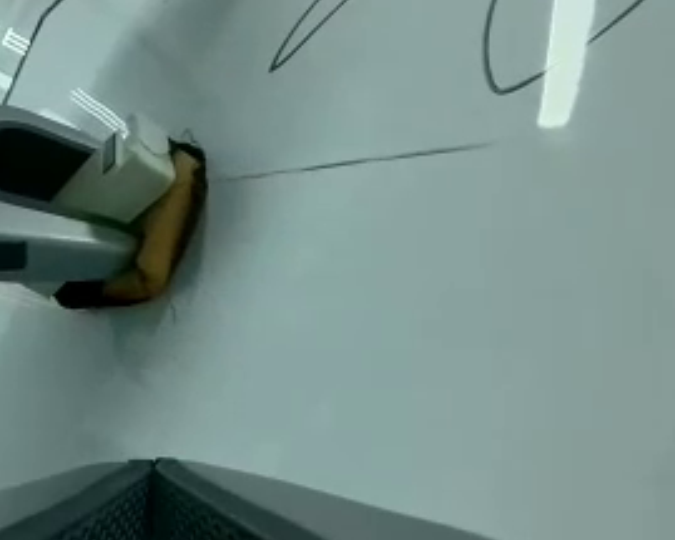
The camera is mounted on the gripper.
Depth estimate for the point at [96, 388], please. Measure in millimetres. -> 157 mm
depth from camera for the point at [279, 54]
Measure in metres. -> 0.178 m
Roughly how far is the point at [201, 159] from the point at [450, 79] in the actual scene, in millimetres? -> 109 mm
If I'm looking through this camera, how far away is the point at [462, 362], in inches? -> 4.4 in
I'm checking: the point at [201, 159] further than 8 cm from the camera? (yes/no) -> Yes
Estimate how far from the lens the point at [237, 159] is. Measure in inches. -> 6.6 in
